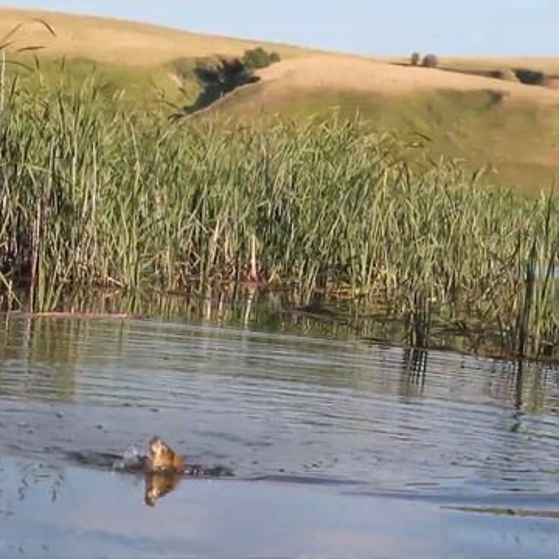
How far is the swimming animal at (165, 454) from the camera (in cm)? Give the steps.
Endpoints: (143, 460), (184, 460)
Real span: about 14.2 cm
Span in pixels = 184 - 143 = 41 px
Focal length: about 1610 px
Depth = focal length * real span / span in pixels = 1610 * 14.2 / 41 = 557.6 cm
